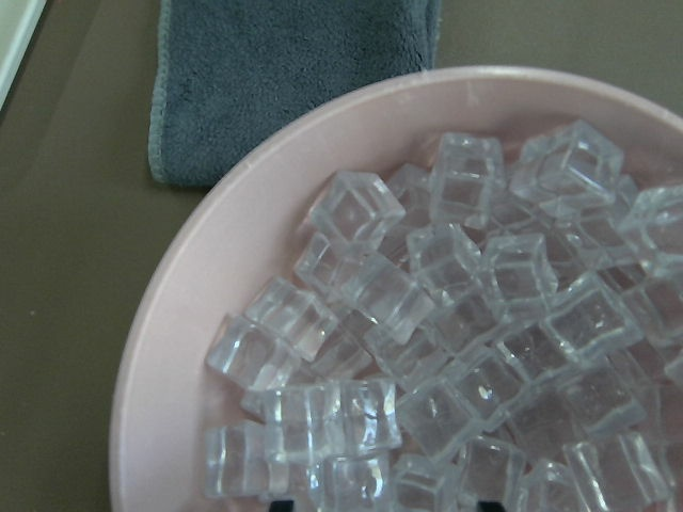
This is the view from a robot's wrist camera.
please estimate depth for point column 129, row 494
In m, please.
0.135 metres.
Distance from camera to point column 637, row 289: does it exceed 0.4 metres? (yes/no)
No.
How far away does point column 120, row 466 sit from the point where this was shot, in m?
0.131 metres.
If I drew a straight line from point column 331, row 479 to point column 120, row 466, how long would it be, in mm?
70 millimetres.
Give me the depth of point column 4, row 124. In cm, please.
22.6 centimetres.
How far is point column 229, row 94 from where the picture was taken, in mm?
221 millimetres.
